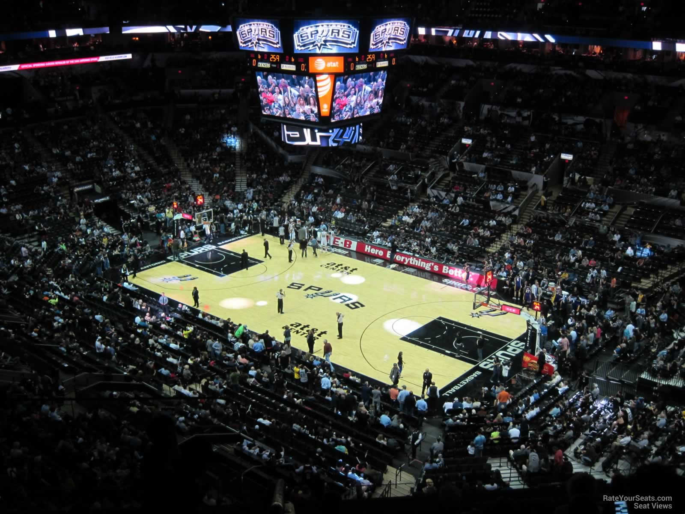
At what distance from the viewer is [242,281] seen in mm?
37594

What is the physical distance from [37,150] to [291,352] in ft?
92.2

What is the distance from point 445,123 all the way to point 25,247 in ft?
94.3

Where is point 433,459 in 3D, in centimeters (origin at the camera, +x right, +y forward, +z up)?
(264, 2052, -589)

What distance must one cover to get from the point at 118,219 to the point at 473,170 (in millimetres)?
22906

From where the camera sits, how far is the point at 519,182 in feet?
143

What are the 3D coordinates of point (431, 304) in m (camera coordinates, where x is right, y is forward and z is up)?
(4.36, 34.59, -2.34)

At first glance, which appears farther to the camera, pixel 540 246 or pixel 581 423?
pixel 540 246

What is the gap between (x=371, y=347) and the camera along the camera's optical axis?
30.1 metres

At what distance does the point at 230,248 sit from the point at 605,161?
23.5 metres

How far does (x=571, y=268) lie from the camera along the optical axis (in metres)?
35.8

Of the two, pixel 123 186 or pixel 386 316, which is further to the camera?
pixel 123 186

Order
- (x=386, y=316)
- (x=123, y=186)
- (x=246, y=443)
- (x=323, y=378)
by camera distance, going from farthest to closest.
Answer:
(x=123, y=186) → (x=386, y=316) → (x=323, y=378) → (x=246, y=443)

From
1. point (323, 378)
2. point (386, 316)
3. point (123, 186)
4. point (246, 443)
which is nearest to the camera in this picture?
point (246, 443)

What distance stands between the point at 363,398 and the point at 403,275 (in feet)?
47.9

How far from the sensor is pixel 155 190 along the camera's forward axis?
47562 millimetres

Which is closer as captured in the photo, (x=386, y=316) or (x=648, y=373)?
(x=648, y=373)

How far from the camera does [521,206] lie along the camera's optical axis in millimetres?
41875

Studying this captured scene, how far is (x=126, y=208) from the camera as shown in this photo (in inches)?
1774

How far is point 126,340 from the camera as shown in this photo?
89.0ft

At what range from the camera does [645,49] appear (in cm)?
4681

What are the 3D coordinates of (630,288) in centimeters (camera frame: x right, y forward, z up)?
(1374, 3356, -152)

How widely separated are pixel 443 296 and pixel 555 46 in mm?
24691
